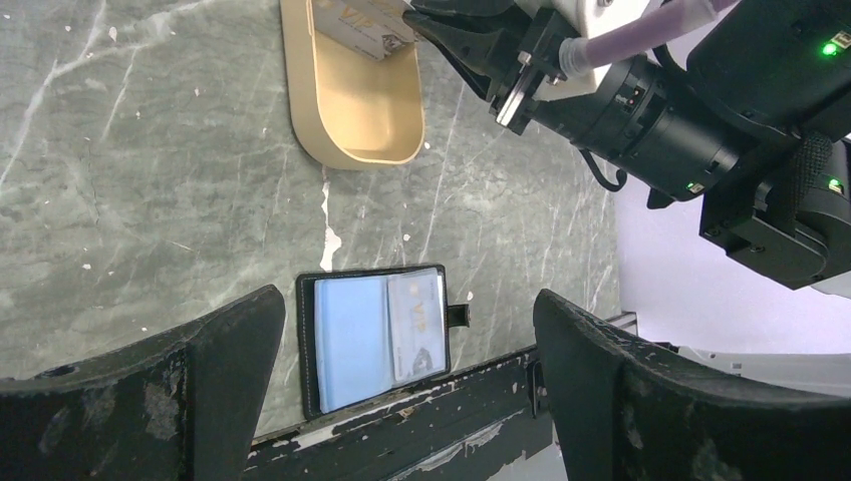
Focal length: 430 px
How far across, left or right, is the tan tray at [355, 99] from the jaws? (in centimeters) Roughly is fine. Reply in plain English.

The side-to-side move that centers the gripper on the tan tray is 5 centimeters left.

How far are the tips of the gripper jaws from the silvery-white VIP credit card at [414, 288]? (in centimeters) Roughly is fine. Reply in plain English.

The separation between the fingertips and the silvery-white VIP credit card measures 23 centimeters.

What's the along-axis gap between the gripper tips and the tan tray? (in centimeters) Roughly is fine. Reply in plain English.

Looking down the gripper's axis, the fingertips are behind the tan tray by 23 centimeters.

